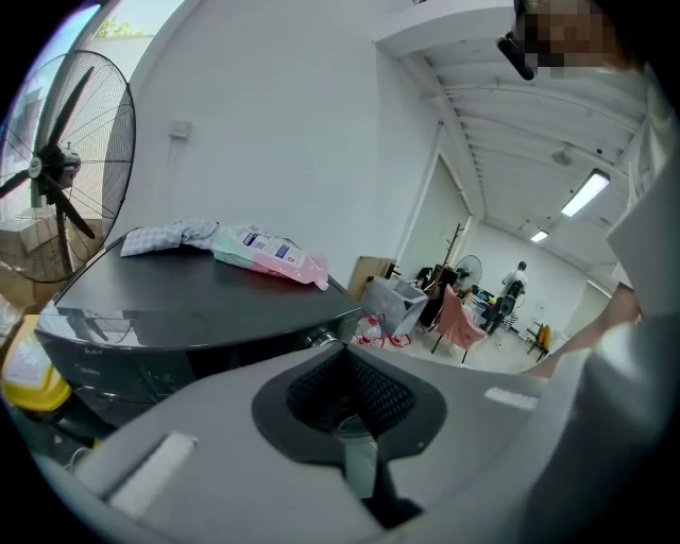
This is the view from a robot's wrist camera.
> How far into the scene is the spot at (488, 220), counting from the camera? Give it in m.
around 3.47 m
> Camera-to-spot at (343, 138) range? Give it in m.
around 0.81 m
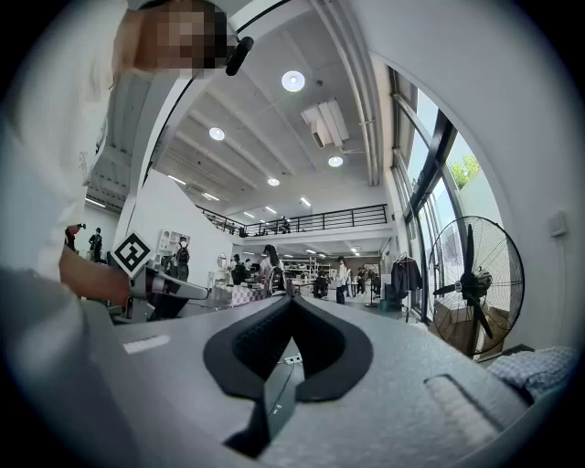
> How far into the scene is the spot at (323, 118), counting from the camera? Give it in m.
around 3.06 m
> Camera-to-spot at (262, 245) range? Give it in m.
around 5.90 m
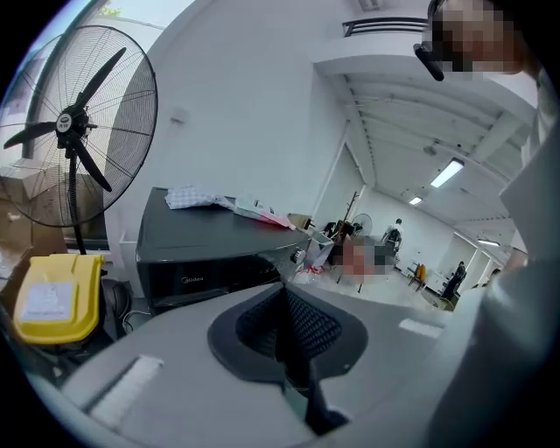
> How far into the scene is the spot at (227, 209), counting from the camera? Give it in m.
around 0.50 m
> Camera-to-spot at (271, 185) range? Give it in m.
around 1.23 m
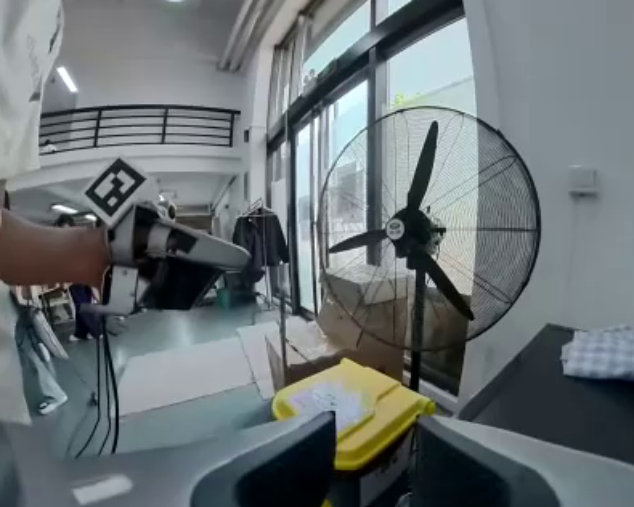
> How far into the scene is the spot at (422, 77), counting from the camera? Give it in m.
around 1.30 m
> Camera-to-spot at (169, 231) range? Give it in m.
around 0.23 m
